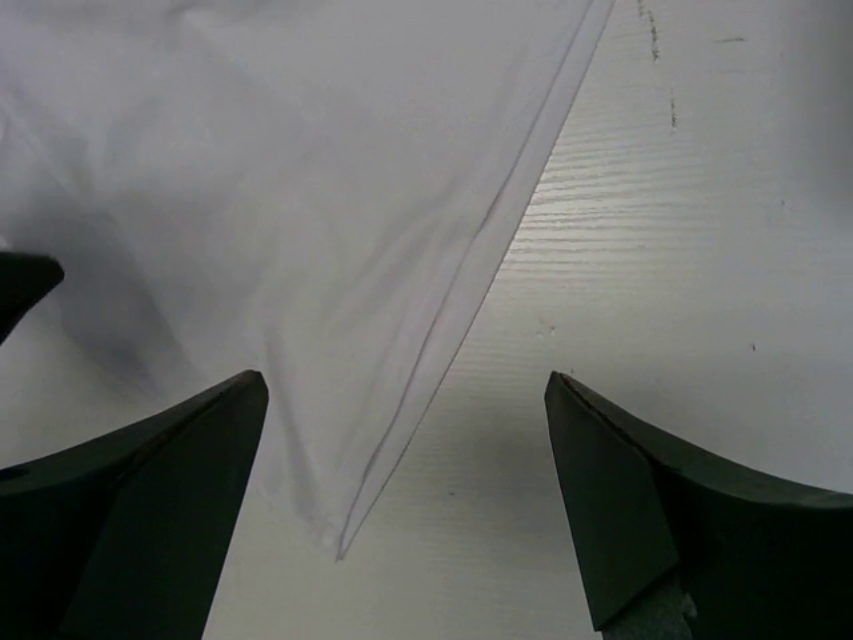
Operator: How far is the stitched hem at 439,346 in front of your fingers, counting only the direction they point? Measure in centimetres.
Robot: 8 centimetres
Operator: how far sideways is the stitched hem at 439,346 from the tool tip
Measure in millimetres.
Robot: 12 millimetres right
